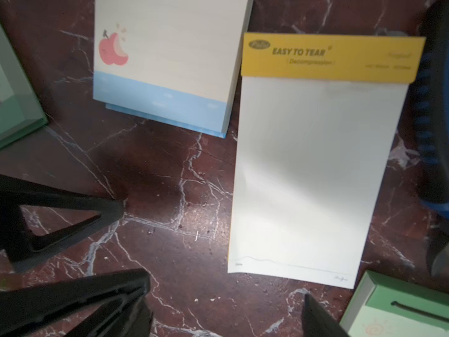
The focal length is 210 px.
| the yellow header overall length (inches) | 3.9 |
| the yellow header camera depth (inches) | 4.7 |
